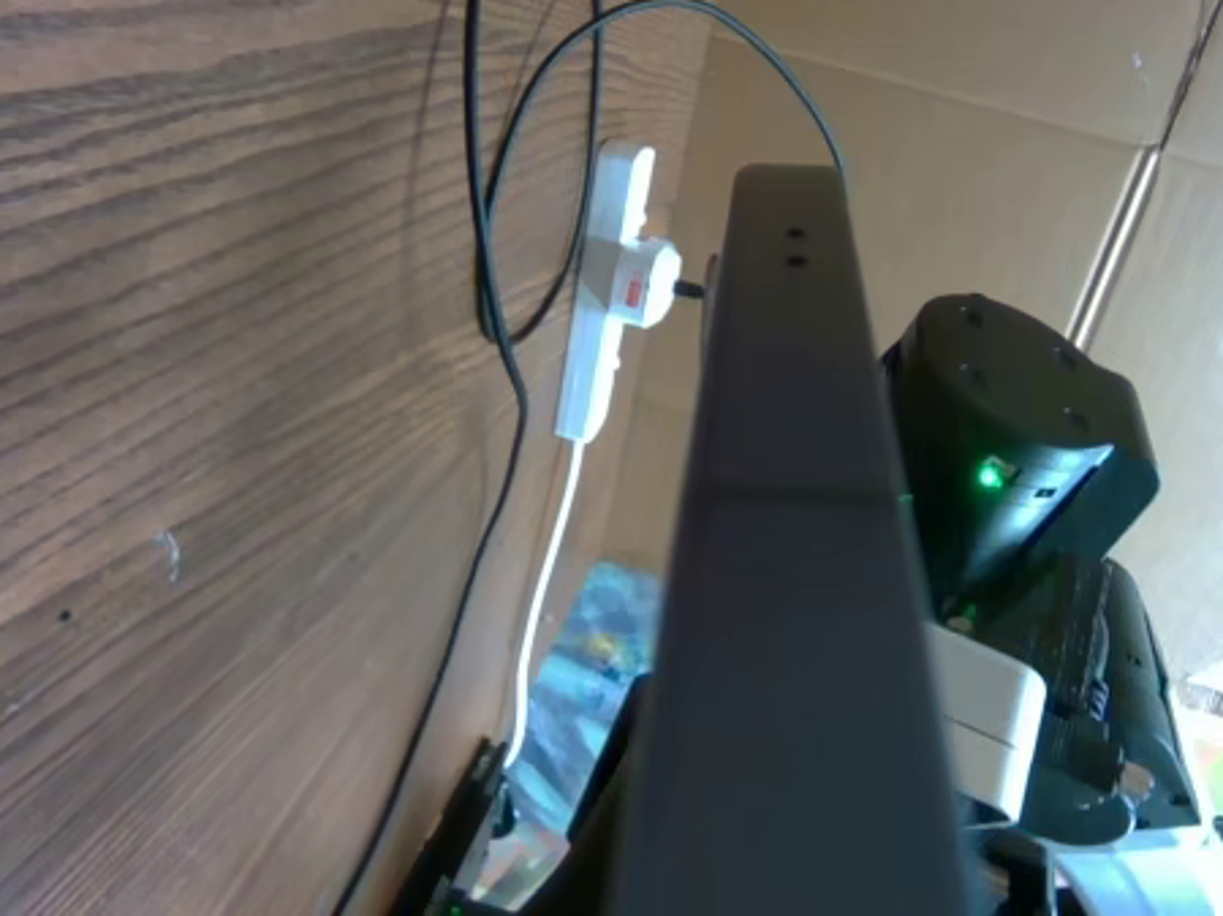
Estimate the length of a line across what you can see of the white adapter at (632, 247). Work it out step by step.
Actual span: about 19.6 cm
Opposite edges: (608, 412), (648, 146)
Span in the image = sqrt((648 - 608)^2 + (412 - 146)^2) = 269 px
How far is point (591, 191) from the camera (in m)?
0.539
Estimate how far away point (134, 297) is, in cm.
18.4
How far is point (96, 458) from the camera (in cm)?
18.5
